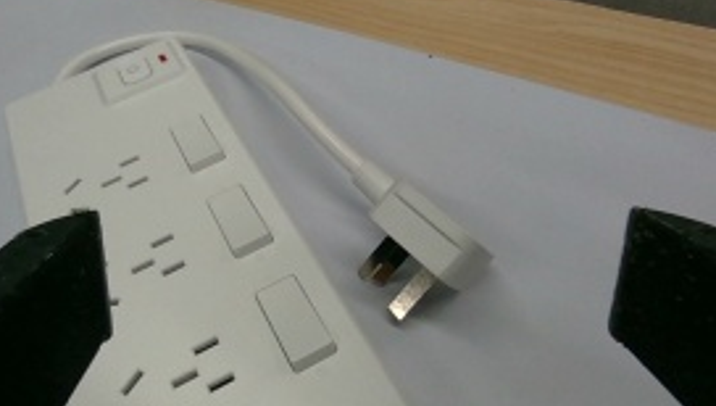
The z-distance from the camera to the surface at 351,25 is 33.4 cm.
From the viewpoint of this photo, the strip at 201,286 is 17.9 cm away.
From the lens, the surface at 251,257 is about 18.4 cm away.
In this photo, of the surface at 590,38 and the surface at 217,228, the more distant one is the surface at 590,38.
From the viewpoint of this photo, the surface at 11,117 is 23.9 cm away.
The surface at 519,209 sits 22.0 cm from the camera.
